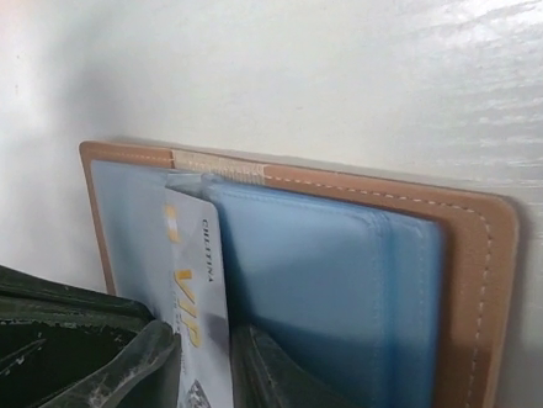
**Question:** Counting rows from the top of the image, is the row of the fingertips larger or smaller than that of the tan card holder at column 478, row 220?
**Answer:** Larger.

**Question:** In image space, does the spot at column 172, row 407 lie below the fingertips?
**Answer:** Yes.

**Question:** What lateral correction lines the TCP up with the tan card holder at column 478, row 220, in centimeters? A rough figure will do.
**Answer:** 5 cm right.

